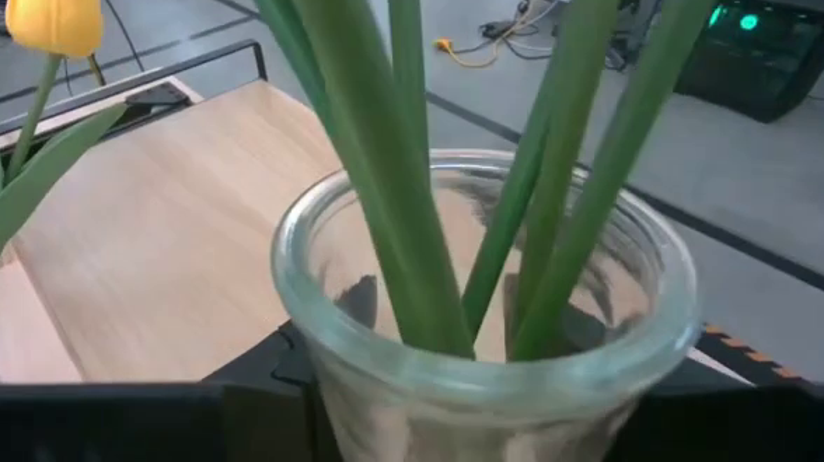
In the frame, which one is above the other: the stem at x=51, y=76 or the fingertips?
the stem at x=51, y=76
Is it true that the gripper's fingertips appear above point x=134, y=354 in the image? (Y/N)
Y
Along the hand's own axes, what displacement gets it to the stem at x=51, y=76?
16.4 cm left, then 4.2 cm up, then 11.4 cm forward
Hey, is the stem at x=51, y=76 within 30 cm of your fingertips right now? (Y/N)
Y
